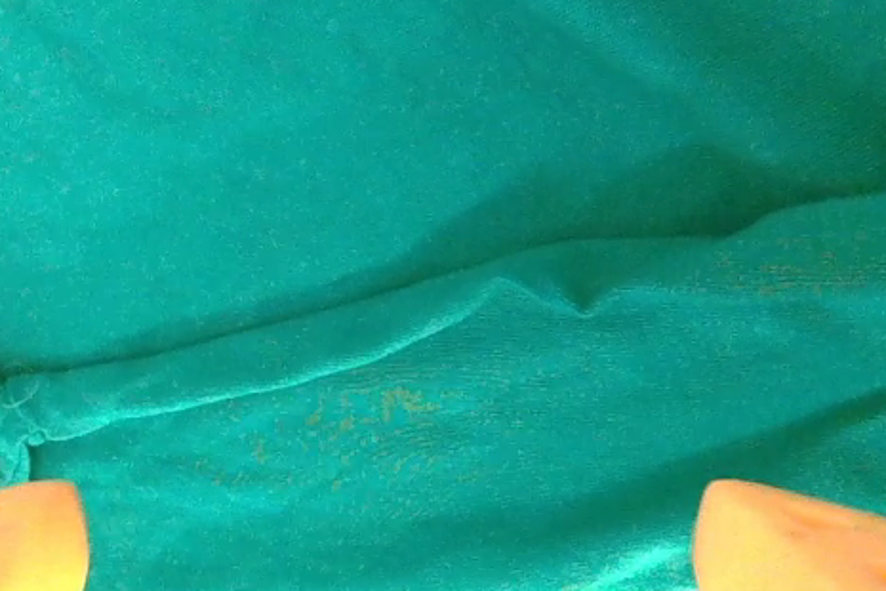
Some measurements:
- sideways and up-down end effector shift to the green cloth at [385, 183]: left: 0cm / up: 1cm
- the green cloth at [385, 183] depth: 17cm
